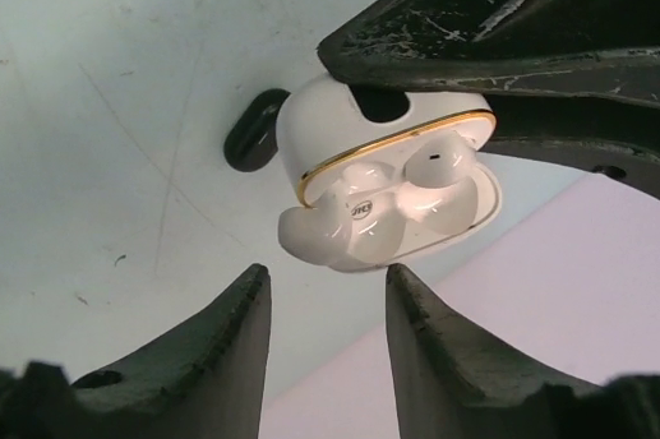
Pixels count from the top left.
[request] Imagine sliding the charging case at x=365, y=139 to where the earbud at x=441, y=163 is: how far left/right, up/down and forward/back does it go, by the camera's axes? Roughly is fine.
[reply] right: 2cm; down: 1cm; forward: 1cm
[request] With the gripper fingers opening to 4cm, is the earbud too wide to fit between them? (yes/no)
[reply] no
